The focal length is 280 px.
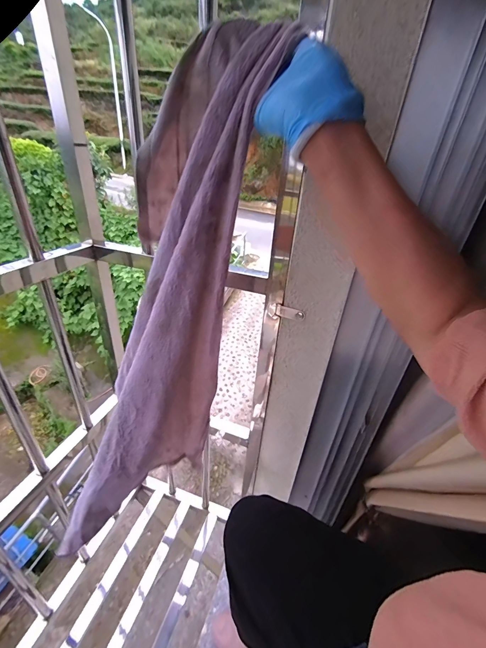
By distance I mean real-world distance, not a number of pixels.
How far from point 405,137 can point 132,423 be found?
1.508 feet

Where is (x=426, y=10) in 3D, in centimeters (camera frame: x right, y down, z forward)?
(17.0, -29.2, 26.3)

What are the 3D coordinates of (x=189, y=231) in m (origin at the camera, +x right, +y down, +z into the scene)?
(-0.056, -0.096, 0.296)

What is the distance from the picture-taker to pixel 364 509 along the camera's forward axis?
627 mm

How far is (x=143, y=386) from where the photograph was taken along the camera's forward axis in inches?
13.58

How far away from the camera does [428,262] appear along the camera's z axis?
255mm

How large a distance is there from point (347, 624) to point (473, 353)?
1.122ft

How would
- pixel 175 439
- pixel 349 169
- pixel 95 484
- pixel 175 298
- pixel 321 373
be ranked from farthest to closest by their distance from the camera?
1. pixel 321 373
2. pixel 175 439
3. pixel 95 484
4. pixel 175 298
5. pixel 349 169

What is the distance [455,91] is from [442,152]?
0.175 ft

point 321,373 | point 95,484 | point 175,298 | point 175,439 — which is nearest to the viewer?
point 175,298

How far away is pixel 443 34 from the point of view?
0.267 meters

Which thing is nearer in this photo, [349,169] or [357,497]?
[349,169]

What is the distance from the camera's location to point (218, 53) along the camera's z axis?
0.889 ft

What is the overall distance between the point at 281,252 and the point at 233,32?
0.243m

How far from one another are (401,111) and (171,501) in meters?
1.117

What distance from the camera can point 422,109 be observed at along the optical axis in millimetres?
296

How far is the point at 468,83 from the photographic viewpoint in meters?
0.279

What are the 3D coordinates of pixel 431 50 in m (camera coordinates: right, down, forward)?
(0.182, -0.264, 0.274)

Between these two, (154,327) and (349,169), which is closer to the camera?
(349,169)

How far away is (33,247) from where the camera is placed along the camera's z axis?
444 mm

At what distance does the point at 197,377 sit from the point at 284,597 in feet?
0.919

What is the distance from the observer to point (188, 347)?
34.9 cm

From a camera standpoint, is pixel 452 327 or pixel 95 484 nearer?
pixel 452 327
